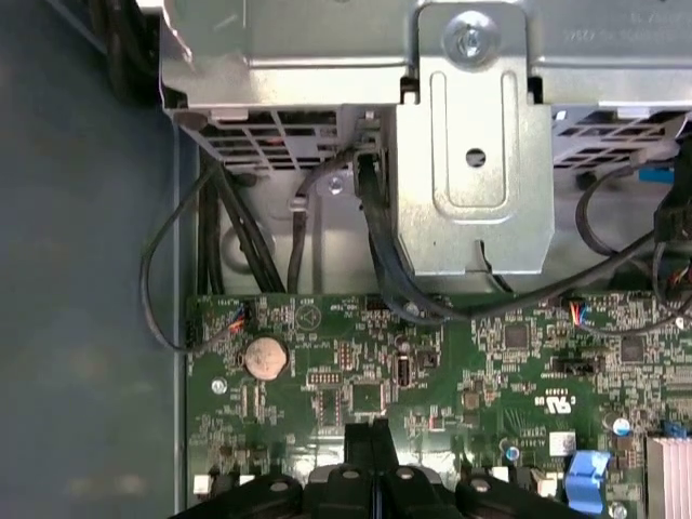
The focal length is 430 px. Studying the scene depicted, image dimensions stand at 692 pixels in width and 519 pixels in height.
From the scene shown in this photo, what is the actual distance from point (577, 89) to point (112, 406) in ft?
0.613

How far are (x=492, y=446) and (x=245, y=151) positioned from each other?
0.593 feet

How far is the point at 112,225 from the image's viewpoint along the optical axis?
151mm

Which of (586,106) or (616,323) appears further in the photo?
(616,323)

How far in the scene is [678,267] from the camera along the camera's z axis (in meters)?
0.211

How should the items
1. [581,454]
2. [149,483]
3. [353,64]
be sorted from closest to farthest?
[353,64] → [149,483] → [581,454]

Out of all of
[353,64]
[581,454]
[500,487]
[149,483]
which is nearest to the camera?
[500,487]

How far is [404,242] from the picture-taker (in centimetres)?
13.0

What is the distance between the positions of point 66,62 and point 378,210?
0.105m

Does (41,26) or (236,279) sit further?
(236,279)

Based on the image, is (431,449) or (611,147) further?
(431,449)

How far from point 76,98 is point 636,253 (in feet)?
0.750

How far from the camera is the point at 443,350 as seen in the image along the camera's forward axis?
21.0cm

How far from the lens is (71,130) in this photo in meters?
0.129

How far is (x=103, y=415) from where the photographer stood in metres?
0.142

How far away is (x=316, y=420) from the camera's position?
0.209 metres

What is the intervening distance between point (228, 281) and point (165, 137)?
0.077 m

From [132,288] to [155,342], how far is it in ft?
0.101

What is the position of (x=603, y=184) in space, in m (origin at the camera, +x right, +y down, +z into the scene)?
(0.140, -0.043, 0.228)

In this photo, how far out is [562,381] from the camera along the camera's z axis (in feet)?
0.690

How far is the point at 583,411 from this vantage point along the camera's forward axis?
0.688 ft

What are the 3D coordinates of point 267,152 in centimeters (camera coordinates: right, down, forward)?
(-3.3, -4.8, 18.7)

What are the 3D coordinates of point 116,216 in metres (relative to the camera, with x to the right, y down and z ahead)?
(-0.081, -0.017, 0.152)
